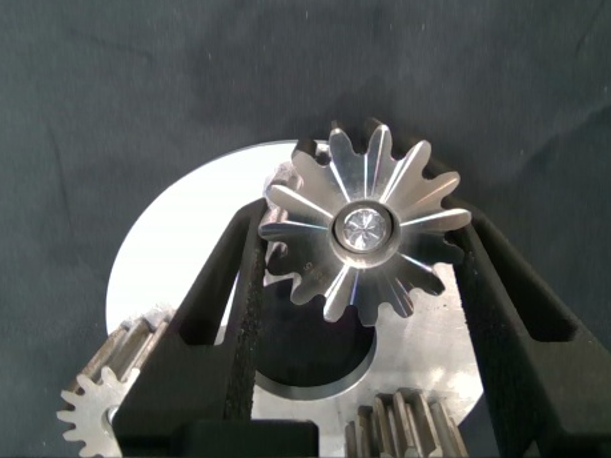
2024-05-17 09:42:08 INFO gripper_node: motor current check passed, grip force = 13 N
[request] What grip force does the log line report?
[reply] The log line reports a grip force of 13 N.
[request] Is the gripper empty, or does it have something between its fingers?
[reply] Something is between its fingers
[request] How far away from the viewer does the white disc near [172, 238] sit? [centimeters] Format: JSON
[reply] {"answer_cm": 13.7}
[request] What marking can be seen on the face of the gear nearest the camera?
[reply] Bright streaks radiating from the centre
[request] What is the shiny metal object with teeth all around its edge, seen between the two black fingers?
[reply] A metal gear
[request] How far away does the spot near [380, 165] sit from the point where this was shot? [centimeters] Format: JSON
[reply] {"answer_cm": 9.8}
